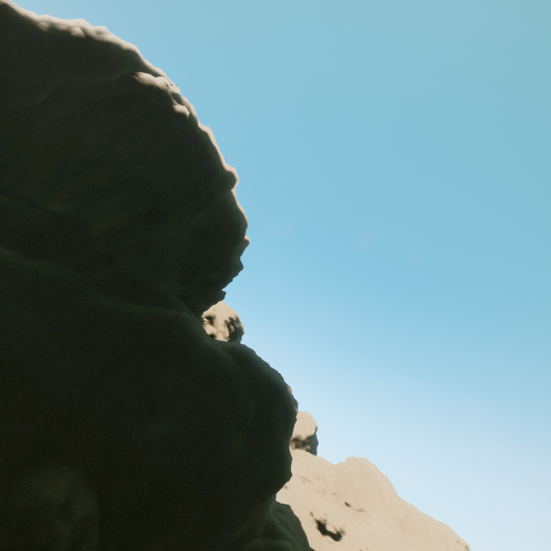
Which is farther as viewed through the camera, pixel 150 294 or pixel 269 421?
pixel 150 294

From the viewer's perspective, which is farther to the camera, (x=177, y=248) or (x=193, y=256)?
(x=193, y=256)

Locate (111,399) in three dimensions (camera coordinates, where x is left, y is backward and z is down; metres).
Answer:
(11.68, -19.62, 8.80)

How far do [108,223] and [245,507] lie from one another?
25893 mm

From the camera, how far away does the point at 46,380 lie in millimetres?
16312

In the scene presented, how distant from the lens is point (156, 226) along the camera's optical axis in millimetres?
27062

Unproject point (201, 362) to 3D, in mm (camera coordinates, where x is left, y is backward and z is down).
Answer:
(6935, -25656, 8058)

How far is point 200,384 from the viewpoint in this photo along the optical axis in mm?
23562

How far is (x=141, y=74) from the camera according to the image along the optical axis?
936 inches

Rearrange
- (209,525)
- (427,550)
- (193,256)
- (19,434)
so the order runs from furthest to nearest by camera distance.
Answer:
(427,550)
(193,256)
(209,525)
(19,434)

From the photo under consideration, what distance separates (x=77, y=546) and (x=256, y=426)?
13.1 m

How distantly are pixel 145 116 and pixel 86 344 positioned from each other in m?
18.9

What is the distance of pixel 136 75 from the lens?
76.8ft

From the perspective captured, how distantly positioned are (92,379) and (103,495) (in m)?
6.98

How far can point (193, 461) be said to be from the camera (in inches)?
724

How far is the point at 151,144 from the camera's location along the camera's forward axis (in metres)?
24.6

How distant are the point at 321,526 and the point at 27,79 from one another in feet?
267

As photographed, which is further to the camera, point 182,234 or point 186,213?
point 182,234

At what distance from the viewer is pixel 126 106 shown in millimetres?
22188

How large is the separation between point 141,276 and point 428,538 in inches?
2897

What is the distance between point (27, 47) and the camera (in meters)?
20.7

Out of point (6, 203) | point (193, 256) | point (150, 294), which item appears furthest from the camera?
point (193, 256)

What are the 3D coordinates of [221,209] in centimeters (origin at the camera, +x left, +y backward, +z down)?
(724, -3706, -886)
